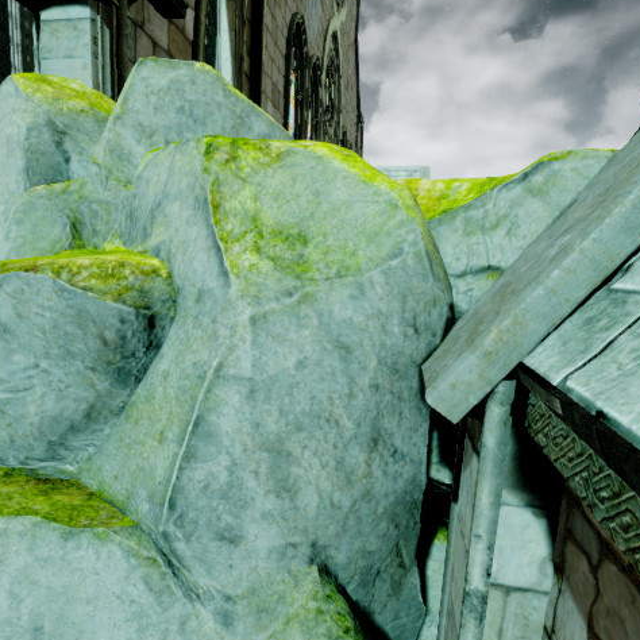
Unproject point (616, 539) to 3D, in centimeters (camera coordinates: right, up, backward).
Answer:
(75, -55, -108)

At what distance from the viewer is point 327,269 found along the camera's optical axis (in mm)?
2255

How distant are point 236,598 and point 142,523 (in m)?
0.61

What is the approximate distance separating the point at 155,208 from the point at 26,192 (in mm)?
1463

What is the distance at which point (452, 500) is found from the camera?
2.65m

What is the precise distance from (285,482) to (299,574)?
20.8 inches

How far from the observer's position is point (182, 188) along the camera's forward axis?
8.68 feet

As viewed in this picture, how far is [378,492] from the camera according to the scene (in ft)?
8.02

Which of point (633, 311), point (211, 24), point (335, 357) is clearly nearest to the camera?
point (633, 311)

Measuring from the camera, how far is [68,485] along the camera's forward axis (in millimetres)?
2410

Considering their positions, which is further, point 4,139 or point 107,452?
point 4,139

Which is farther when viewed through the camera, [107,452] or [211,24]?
[211,24]

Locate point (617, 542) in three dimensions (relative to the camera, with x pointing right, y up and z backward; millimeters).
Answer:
(744, -557, -1073)

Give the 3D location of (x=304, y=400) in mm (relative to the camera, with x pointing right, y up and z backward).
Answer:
(-81, -412, -2186)

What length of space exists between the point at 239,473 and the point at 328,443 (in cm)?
48

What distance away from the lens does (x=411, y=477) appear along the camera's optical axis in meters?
2.55

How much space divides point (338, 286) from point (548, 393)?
109cm

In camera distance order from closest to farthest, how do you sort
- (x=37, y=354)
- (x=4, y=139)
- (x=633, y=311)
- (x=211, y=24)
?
(x=633, y=311) < (x=37, y=354) < (x=4, y=139) < (x=211, y=24)

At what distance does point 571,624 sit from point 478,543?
0.43 meters

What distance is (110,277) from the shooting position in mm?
2355

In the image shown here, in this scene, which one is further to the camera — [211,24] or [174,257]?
[211,24]

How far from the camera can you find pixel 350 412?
2269 millimetres

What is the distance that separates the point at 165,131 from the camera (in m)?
3.96
